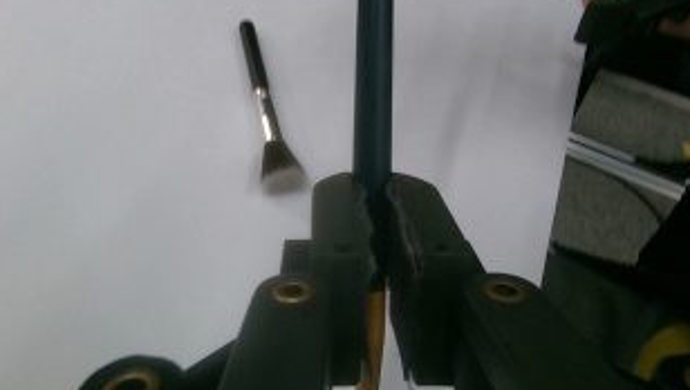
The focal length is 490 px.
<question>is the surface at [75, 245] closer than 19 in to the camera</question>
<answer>yes</answer>
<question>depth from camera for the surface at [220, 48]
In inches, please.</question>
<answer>13.5 in</answer>
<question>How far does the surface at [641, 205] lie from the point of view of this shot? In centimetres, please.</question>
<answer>100.0 cm</answer>
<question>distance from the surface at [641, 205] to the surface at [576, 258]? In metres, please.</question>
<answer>0.734 m</answer>
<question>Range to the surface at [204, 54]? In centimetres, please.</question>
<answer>33.6 cm</answer>
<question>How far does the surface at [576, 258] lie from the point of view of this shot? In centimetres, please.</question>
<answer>39.4 cm</answer>
